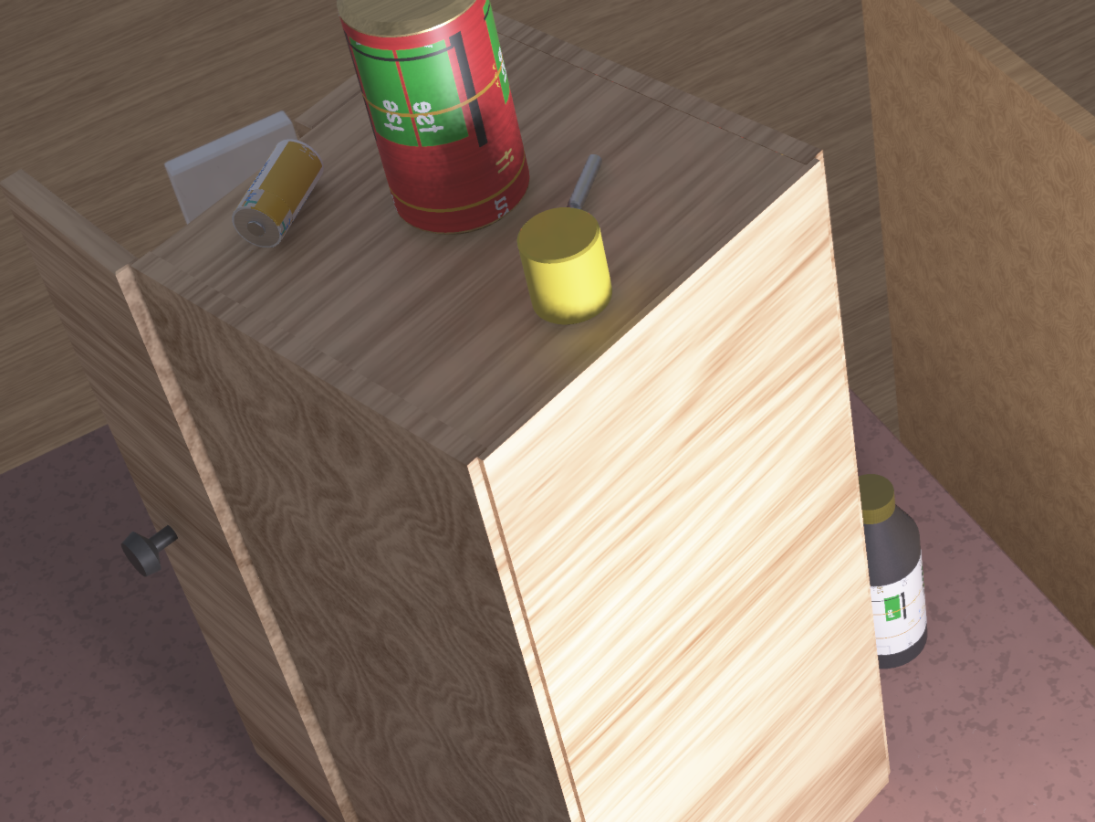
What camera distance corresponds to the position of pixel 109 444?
1715 mm

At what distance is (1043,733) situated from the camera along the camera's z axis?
1383 mm

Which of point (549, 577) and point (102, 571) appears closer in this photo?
point (549, 577)

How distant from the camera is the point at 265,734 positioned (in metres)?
1.419

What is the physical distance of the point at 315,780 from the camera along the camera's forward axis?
1.382 m

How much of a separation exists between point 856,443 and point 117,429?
1.882ft

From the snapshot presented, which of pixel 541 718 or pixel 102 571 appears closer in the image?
pixel 541 718

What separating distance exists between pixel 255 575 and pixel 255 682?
0.149 meters

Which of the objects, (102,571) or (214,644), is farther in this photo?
(102,571)

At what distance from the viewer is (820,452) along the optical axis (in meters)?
1.140

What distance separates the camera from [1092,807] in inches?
52.75

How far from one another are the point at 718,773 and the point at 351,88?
0.417m

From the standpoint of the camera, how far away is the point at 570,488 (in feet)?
3.229

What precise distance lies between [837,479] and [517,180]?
0.259 meters

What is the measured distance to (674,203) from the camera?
40.24 inches

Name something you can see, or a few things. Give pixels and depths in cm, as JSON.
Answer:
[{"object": "battery", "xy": [277, 194], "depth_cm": 104.0}, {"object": "cylinder", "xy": [565, 265], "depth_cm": 95.1}]

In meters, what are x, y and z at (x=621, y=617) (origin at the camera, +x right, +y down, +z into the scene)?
(0.036, 0.099, 1.062)

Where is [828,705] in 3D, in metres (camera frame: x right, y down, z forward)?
(0.161, 0.169, 1.269)
